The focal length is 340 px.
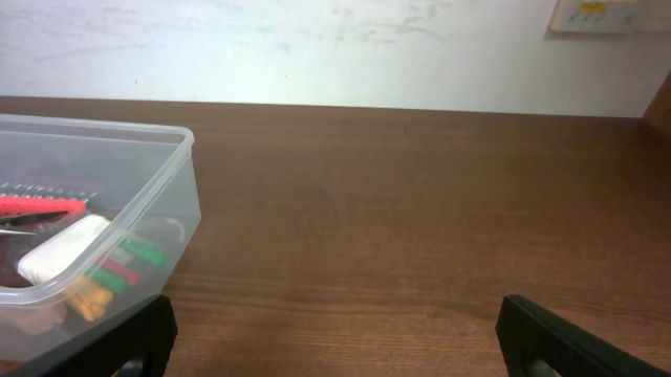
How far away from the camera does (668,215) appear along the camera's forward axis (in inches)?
15.49

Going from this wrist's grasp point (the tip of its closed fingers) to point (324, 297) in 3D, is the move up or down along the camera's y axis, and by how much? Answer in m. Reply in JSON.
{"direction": "down", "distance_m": 0.058}

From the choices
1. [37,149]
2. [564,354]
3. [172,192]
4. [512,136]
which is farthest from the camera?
[512,136]

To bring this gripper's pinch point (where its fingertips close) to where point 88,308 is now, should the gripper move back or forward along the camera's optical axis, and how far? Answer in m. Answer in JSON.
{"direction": "forward", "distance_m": 0.105}

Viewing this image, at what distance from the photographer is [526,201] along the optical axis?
0.404 metres

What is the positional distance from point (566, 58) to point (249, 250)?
0.601 meters

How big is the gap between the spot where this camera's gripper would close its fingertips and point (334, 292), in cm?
20.3

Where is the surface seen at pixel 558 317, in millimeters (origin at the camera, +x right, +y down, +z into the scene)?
(51, 29, 76)

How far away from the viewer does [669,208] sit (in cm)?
40.3

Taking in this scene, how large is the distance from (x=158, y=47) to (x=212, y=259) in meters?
0.429

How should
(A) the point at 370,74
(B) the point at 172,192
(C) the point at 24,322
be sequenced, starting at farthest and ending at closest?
(A) the point at 370,74 > (B) the point at 172,192 > (C) the point at 24,322

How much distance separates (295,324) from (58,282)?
156 mm

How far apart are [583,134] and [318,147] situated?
0.445 meters

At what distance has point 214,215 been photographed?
365 millimetres

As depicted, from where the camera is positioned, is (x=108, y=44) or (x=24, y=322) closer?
(x=24, y=322)

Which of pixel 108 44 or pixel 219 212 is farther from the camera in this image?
pixel 108 44

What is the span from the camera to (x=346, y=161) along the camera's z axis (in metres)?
0.463

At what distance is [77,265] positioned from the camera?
183 mm

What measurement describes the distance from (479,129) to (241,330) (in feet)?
1.579

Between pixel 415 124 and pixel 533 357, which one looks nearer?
pixel 533 357

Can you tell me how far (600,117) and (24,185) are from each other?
0.869 metres

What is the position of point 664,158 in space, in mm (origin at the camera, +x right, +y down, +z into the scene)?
(493, -43, 501)

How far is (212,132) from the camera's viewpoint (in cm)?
51.7

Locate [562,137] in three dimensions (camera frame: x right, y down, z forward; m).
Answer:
(0.373, -0.081, 0.547)

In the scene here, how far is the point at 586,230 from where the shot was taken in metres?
0.364

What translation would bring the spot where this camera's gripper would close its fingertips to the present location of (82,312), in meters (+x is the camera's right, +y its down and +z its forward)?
(-0.145, 0.038, 0.101)

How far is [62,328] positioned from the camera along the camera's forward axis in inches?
7.48
